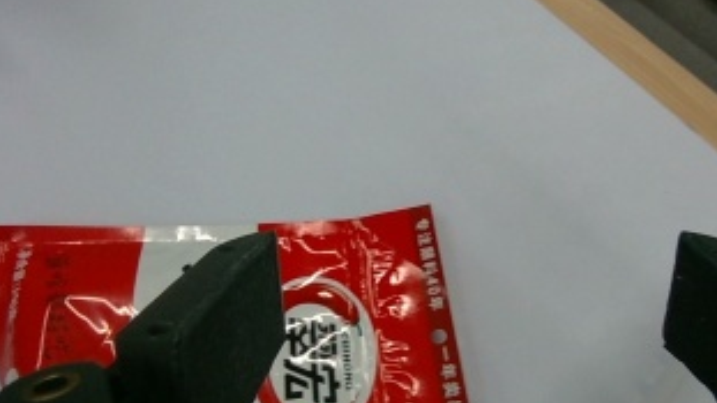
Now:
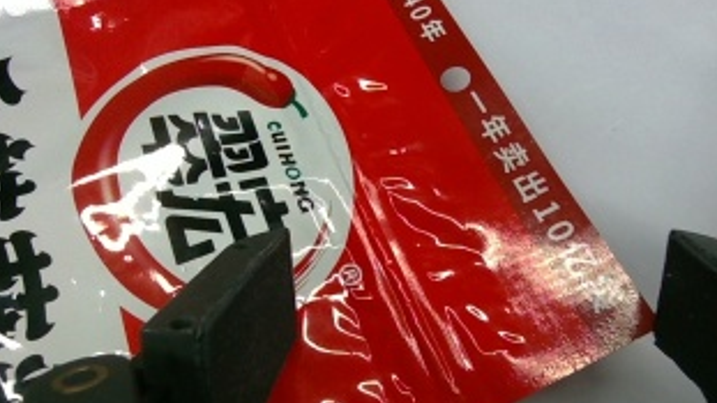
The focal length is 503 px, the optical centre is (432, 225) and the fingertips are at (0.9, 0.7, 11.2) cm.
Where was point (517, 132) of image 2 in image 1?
[458, 376]
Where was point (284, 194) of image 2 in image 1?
[340, 377]
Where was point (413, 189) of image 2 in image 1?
[401, 390]
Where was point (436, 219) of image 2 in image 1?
out of view
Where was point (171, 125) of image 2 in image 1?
[298, 324]
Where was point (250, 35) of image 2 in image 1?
[346, 278]
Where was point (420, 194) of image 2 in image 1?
[404, 392]
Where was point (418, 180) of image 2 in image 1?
[405, 386]
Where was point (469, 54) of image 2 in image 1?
[449, 322]
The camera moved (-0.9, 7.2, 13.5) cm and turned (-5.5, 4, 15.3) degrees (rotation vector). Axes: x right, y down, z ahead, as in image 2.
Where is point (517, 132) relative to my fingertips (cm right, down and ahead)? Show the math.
In image 1: (458, 376)
Lens distortion: small
With the camera's turn undone = (458, 376) rotated by (5.5, -4, -15.3) degrees = (455, 318)
Parallax in y = 318 - 132 = 186 px
Pixels from centre = 318 - 225 = 93 px
Depth = (focal length · move down - pixels from centre · move ahead) / parallax = (503 · 7.2 - 93 · 13.5) / 186 = (3621.6 - 1255.5) / 186 = 2366.1 / 186 = 12.7 cm
Right of the camera = (x - centre x) · depth / focal length = (517 - 432) · 12.7 / 503 = 2.1 cm
Down from the camera = (y - centre y) · depth / focal length = (132 - 225) · 12.7 / 503 = -2.3 cm
From the fingertips = (right, down, depth) - fingertips = (2.1, -2.3, 12.7) - (0.9, 0.7, 11.2) = (1.2, -3.0, 1.5) cm
Between the fingers? no
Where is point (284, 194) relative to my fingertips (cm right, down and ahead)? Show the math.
In image 1: (340, 377)
Lens distortion: small
With the camera's turn undone = (340, 377) rotated by (5.5, -4, -15.3) degrees = (343, 351)
Parallax in y = 351 - 194 = 157 px
Pixels from centre = 351 - 225 = 126 px
Depth = (focal length · move down - pixels from centre · move ahead) / parallax = (503 · 7.2 - 126 · 13.5) / 157 = (3621.6 - 1701) / 157 = 1920.6 / 157 = 12.2 cm
Right of the camera = (x - centre x) · depth / focal length = (284 - 432) · 12.2 / 503 = -3.6 cm
Down from the camera = (y - centre y) · depth / focal length = (194 - 225) · 12.2 / 503 = -0.8 cm
From the fingertips = (right, down, depth) - fingertips = (-3.6, -0.8, 12.2) - (0.9, 0.7, 11.2) = (-4.5, -1.5, 1.0) cm
Between the fingers? maybe
